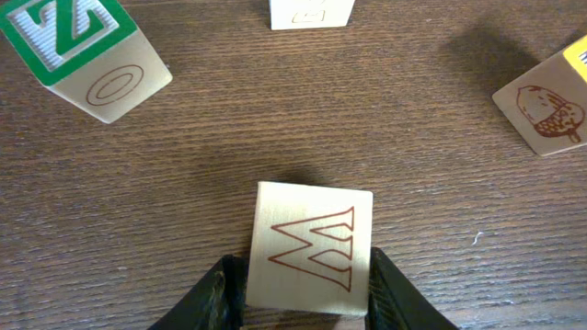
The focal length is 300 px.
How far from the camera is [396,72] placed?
12.0 cm

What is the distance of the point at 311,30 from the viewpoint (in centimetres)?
12.3

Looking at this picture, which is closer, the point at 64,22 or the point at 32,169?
the point at 64,22

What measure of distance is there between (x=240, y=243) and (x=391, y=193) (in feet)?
0.187

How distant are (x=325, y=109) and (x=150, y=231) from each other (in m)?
0.077

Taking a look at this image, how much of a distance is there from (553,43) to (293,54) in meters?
0.112

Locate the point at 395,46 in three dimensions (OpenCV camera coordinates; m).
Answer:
(0.042, -0.049, 0.123)

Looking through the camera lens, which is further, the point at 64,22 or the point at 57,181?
the point at 57,181

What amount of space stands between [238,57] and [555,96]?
0.112 metres

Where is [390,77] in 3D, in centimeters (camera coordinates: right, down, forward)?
(3.9, -3.5, 12.0)

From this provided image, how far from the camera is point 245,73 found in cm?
11.7

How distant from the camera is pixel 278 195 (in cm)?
8.3

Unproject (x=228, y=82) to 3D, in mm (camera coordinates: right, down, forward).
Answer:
(-25, -32, 116)

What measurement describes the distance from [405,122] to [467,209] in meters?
0.039

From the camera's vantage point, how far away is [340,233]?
81mm

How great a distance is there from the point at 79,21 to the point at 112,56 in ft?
0.042

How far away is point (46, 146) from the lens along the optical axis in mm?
108

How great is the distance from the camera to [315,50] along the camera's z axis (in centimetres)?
12.1

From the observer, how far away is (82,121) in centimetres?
11.0

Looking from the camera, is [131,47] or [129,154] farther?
[129,154]

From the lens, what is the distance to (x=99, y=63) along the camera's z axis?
0.085 meters
